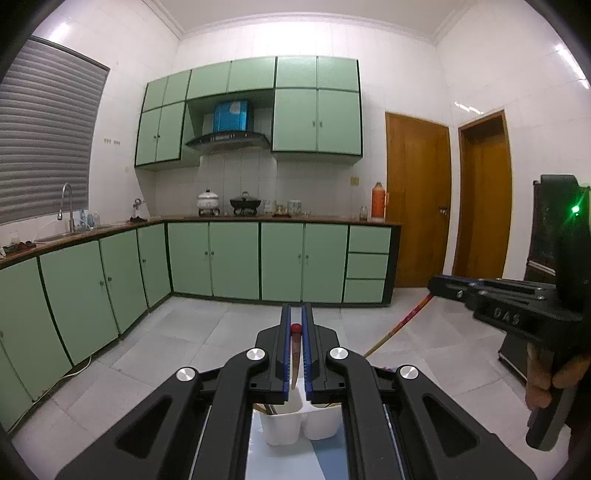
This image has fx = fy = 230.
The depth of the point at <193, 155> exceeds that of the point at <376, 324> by 0.39 metres.
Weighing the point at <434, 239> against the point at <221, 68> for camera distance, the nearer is the point at <221, 68>.
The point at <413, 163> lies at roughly 2.19 metres from the camera.
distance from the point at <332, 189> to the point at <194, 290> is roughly 1.74 metres
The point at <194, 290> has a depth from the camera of 2.04 metres.
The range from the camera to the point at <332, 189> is 2.30 metres.
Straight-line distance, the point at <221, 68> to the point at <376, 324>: 2.80 metres.
